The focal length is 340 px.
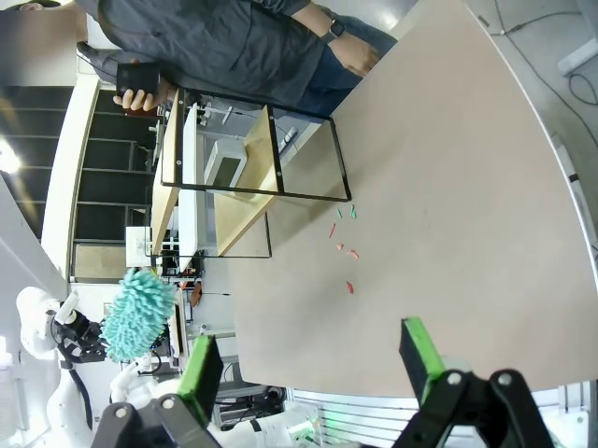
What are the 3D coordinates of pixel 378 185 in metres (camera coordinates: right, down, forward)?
(0.161, -0.093, 0.625)

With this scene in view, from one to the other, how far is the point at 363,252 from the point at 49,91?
17.343 feet

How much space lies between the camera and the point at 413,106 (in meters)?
0.524

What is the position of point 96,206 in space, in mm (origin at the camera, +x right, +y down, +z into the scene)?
(-2690, -381, 4122)

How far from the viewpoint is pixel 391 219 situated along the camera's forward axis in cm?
60.1

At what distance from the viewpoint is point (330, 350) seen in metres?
0.759

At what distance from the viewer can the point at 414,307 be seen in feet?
1.744

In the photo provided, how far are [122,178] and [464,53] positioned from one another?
4.729 meters

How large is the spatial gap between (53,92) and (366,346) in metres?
5.351

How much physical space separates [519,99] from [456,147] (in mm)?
129

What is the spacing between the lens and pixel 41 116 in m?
3.701

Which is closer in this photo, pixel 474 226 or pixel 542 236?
pixel 542 236

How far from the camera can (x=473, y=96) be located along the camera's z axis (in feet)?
1.325

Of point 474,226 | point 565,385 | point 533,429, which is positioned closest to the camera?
point 533,429

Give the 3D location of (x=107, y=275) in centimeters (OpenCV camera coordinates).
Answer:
(-250.5, 55.7, 411.8)

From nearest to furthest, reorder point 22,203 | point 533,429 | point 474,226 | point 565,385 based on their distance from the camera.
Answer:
1. point 533,429
2. point 565,385
3. point 474,226
4. point 22,203

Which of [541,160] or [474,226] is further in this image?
[474,226]

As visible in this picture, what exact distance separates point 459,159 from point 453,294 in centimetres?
19.6

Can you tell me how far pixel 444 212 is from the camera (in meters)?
0.476

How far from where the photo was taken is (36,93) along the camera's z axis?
12.050ft

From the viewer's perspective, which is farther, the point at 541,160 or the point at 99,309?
the point at 99,309

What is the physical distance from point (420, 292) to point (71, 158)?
4803 mm

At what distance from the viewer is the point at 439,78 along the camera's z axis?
18.07 inches
